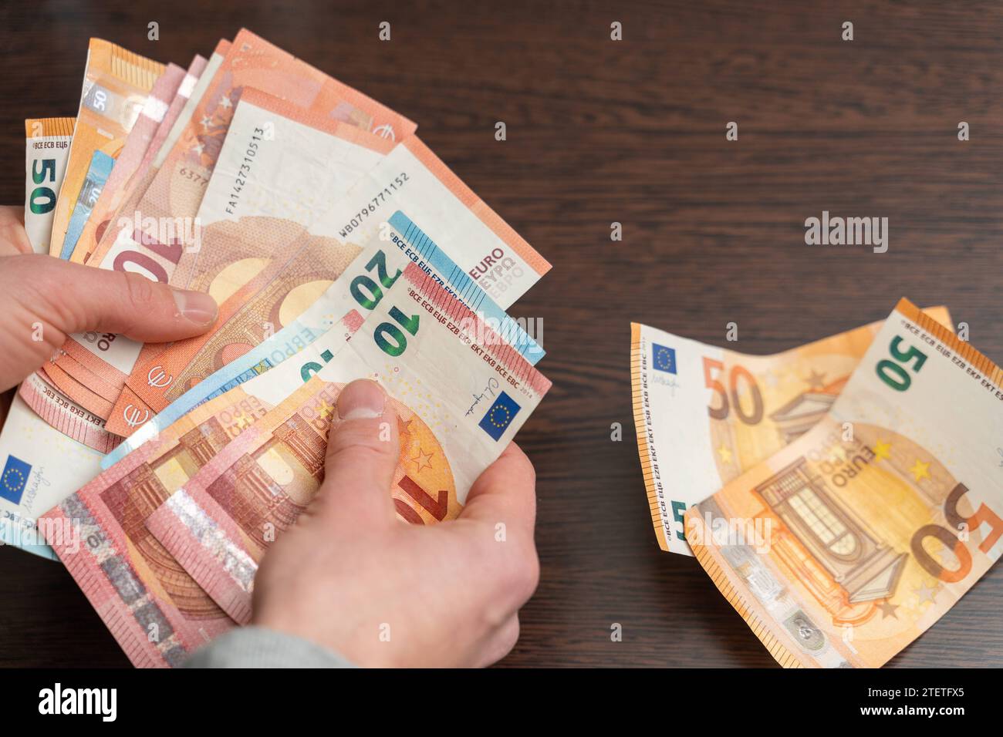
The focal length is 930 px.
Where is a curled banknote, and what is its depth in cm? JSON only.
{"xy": [724, 409], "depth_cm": 31.8}
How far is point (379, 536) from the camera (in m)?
0.241
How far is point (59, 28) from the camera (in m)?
0.363
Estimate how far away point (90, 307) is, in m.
0.279
